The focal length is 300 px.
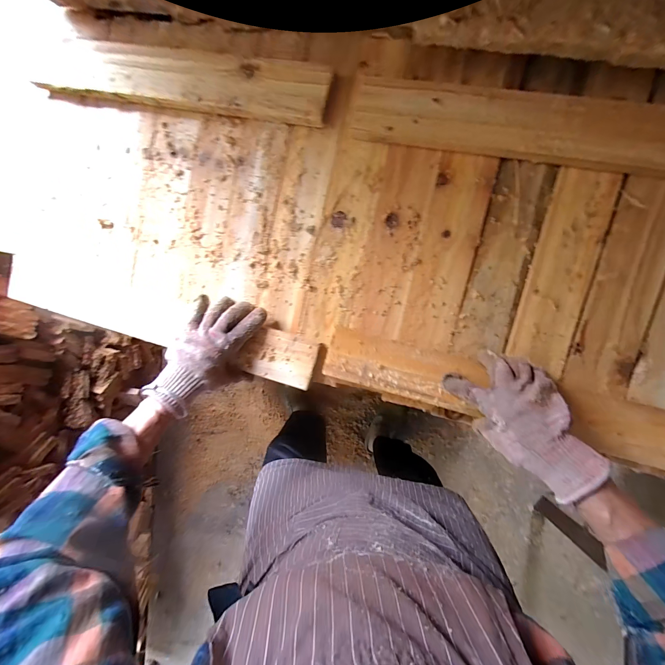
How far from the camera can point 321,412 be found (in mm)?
1140

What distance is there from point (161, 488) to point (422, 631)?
4.361ft

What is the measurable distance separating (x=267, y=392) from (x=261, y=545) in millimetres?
730

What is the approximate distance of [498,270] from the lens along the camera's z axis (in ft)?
1.349

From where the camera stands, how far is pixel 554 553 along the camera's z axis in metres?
1.060

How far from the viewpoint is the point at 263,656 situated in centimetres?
18.2

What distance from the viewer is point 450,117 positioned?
15.71 inches

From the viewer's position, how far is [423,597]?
0.733 feet

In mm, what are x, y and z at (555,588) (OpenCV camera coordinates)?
(780, 899, 1059)

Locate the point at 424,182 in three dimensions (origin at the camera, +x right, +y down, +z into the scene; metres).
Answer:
(0.126, -0.206, 0.422)

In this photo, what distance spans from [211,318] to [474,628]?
1.360 ft

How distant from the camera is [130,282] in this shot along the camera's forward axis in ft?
1.598

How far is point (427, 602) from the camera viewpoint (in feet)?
0.718

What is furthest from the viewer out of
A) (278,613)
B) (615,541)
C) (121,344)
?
(121,344)

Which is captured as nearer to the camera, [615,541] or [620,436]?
[615,541]

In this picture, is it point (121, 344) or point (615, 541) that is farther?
point (121, 344)

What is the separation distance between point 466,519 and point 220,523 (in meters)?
1.174

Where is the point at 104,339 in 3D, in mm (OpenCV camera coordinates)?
(-615, 19, 806)

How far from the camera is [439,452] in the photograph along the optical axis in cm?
109.0

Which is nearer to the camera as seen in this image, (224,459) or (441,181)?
(441,181)

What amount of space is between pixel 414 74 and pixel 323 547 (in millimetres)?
617

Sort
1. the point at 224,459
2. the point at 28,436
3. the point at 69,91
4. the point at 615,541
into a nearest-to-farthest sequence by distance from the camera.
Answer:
the point at 615,541 < the point at 69,91 < the point at 28,436 < the point at 224,459

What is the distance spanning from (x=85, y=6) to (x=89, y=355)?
69.4 centimetres
